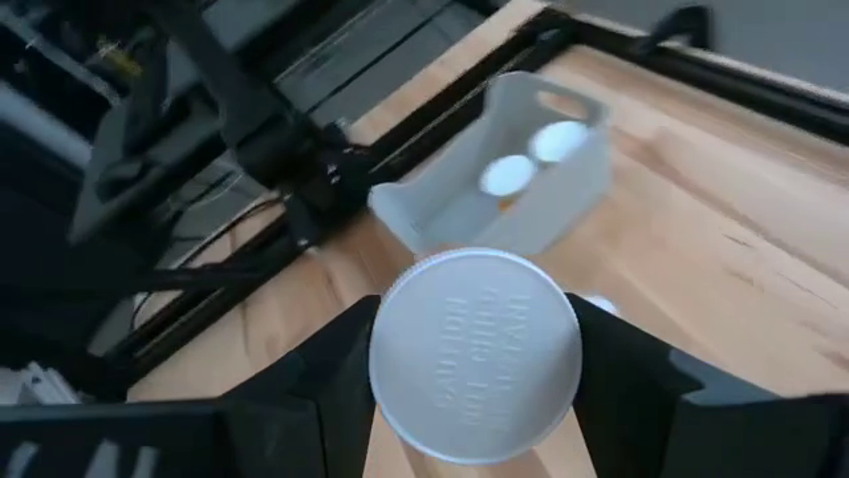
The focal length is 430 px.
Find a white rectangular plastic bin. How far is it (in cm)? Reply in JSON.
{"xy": [434, 207], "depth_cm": 44.2}
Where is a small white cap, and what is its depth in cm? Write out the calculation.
Position in the image: (561, 137)
Edges: (537, 157), (578, 121)
Span in the image = √((578 − 537)² + (157 − 121)²) = 55 px
Real span ≈ 4.5 cm
Depth = focal length × real span ÷ span in the image = 430 × 4.5 ÷ 55 = 35.2 cm
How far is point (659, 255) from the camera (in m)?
0.330
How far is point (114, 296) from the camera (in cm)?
46.7
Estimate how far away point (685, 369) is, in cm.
6.6
